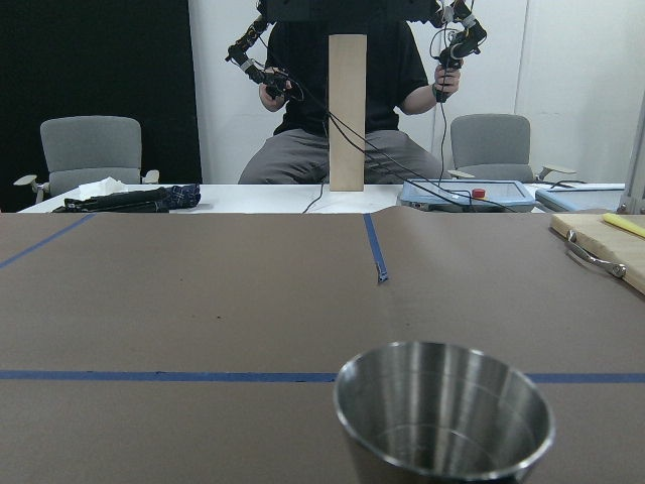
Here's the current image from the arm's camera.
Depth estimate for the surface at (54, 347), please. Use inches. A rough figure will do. 14 in
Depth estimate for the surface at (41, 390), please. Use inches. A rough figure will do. 12 in
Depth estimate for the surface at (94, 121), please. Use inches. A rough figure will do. 88 in
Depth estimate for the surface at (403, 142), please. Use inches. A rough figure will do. 61 in
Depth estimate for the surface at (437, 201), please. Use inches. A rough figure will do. 42 in
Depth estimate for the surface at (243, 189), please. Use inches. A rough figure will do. 53 in
